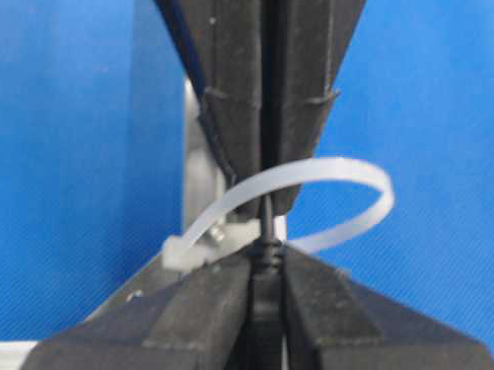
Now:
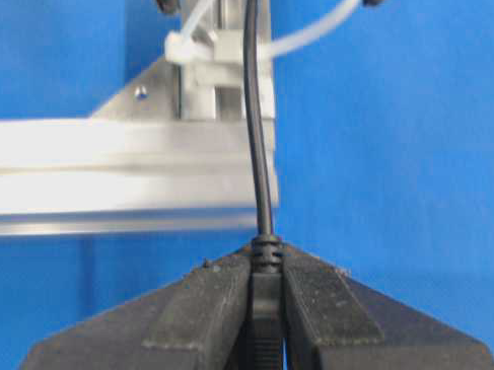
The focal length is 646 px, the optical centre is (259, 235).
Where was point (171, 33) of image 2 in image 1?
[171, 237]
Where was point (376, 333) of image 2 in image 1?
on the gripper
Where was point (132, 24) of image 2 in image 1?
[132, 197]
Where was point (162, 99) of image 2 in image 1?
hidden
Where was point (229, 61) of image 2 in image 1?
hidden
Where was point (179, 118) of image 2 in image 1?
hidden
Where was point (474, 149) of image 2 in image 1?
out of view
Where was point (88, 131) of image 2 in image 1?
hidden
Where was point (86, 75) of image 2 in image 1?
[78, 258]
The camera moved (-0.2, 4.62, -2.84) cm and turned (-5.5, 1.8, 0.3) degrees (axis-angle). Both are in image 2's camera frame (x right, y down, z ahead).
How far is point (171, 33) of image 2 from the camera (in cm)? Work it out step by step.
Same point in image 1: (171, 237)
Lens distortion: small
Corrected for the turn = (171, 237) rotated by (5.5, -1.8, -0.3) degrees = (150, 175)
Disparity in y = 175 - 33 = 142 px
Pixels from centre = 175 - 235 = -60 px
Depth = (focal length * move down - pixels from centre * move ahead) / disparity = (646 * 4.62 - (-60) * (-2.84)) / 142 = (2984.52 - 170.4) / 142 = 2814.12 / 142 = 19.8 cm
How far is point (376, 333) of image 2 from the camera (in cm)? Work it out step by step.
Same point in image 1: it moves with the camera, so can't triangulate
Depth ~ 8.3 cm
